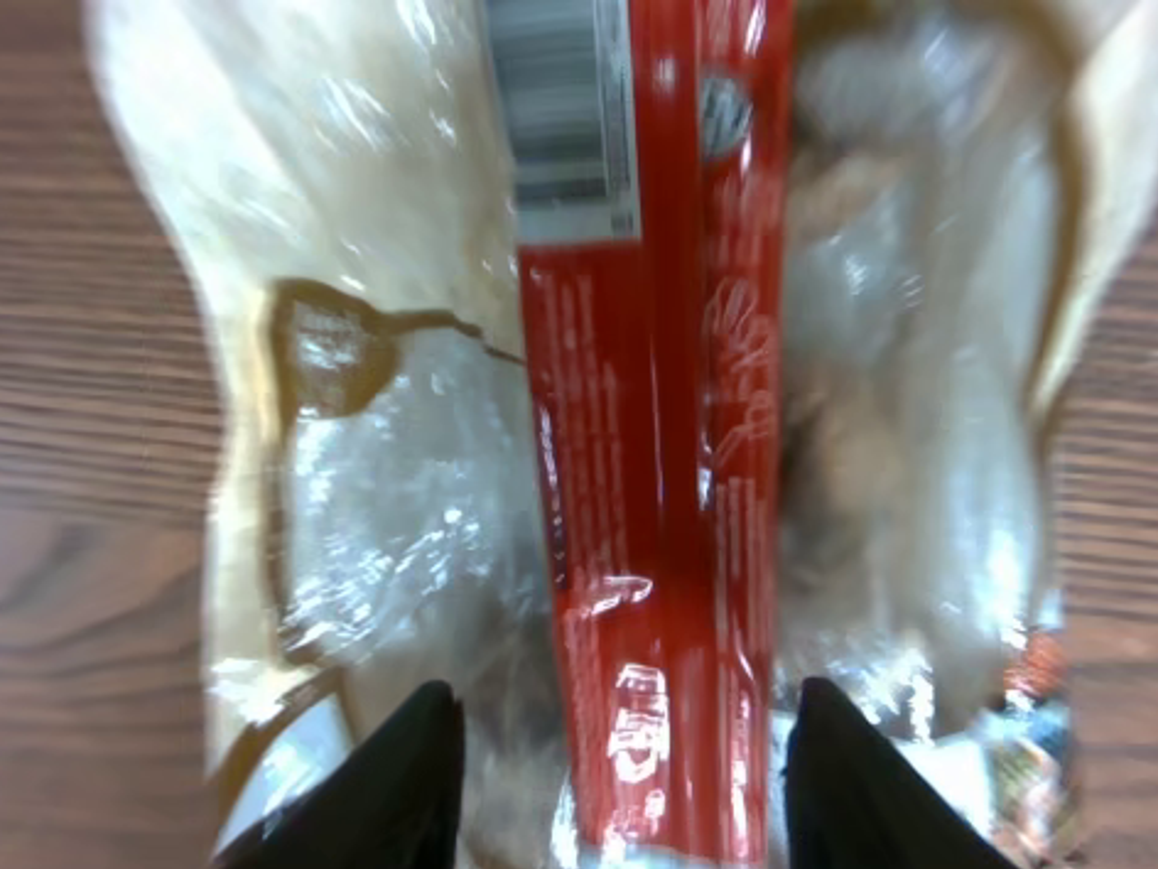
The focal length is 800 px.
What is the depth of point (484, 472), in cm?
11.5
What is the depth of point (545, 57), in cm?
8.2
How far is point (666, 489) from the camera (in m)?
0.09
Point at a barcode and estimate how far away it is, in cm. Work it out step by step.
Pixel: (575, 192)
Opposite edges: (507, 124), (631, 115)
Span in pixels = sqrt((631 - 507)^2 + (124 - 115)^2) = 124 px
True span ≈ 1.3 cm
Depth = focal length * true span / span in pixels = 800 * 1.3 / 124 = 8.4 cm
